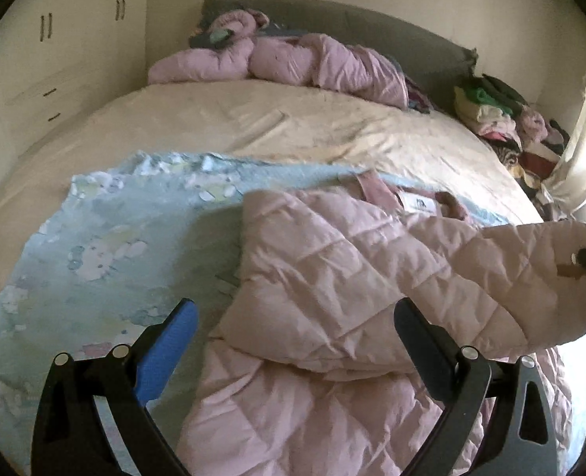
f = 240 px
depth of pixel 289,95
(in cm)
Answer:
Pixel 289,95 sits about 85.4 centimeters away.
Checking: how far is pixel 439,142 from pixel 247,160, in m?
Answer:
I get 0.767 meters.
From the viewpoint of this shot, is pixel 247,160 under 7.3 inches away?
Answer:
nope
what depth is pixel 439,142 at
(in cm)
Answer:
Estimated at 76.3 centimeters.
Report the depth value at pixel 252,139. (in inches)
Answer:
Roughly 20.6 inches from the viewpoint.
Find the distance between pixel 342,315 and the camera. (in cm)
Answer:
The camera is 17.6 centimeters from pixel 342,315.
